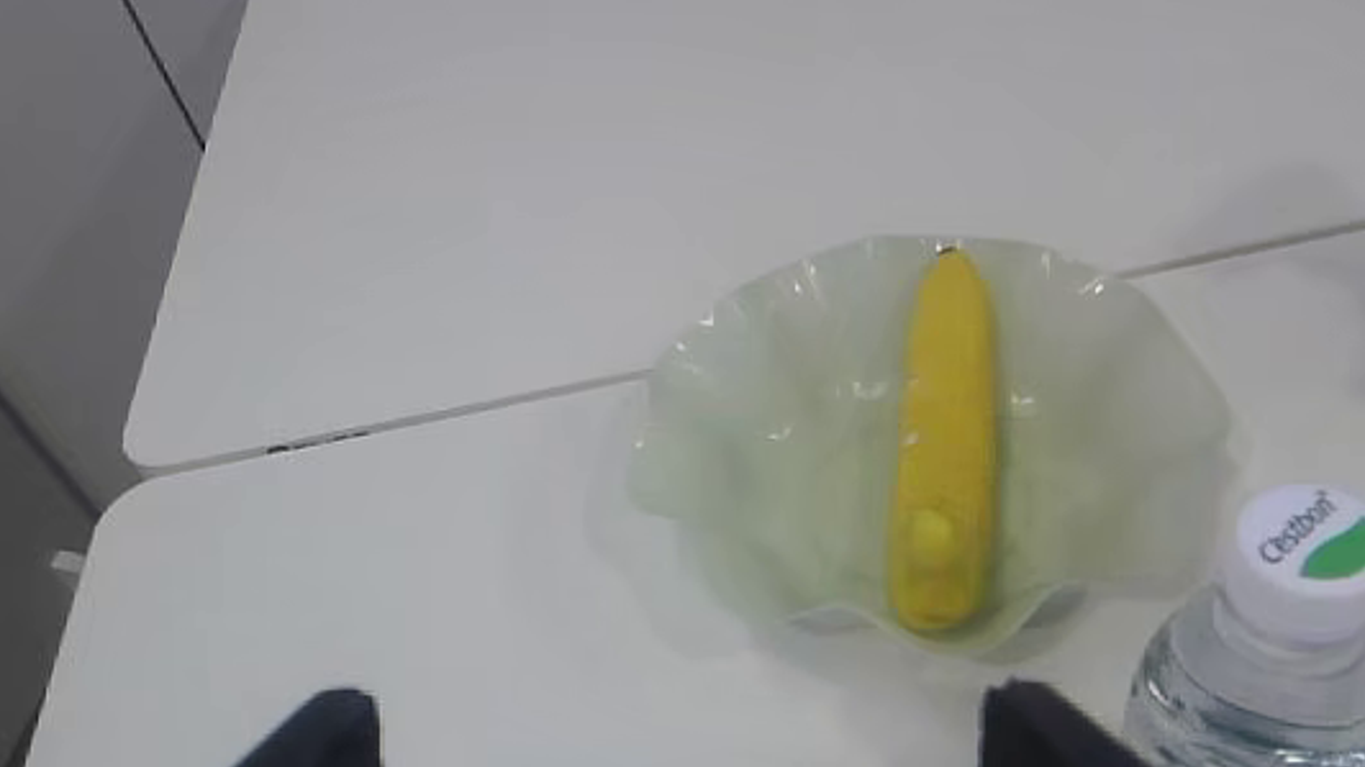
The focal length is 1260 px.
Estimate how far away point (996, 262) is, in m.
0.531
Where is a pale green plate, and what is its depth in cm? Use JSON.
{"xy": [732, 463], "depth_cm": 52.3}
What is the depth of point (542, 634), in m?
0.506
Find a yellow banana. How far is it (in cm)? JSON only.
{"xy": [948, 447], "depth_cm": 47.7}
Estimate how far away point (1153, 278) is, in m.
0.582
